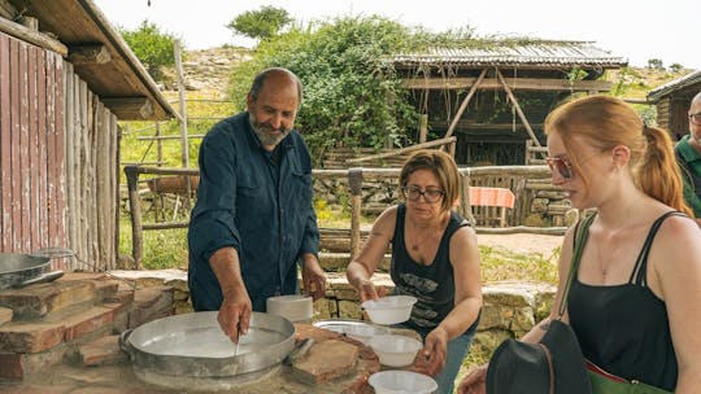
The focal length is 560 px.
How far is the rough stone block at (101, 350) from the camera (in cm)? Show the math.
Edge pixels: (79, 358), (120, 347)
Actual span ≈ 12.9 cm
Span in pixels = √((120 − 79)² + (358 − 347)²) = 42 px
Depth = focal length × actual span / span in pixels = 560 × 12.9 / 42 = 172.0 cm
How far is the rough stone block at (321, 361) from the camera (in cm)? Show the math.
Edge pixels: (291, 368), (359, 348)
Actual span ≈ 20.7 cm
Span in pixels = √((359 − 291)² + (368 − 348)²) = 71 px
Depth = focal length × actual span / span in pixels = 560 × 20.7 / 71 = 163.3 cm
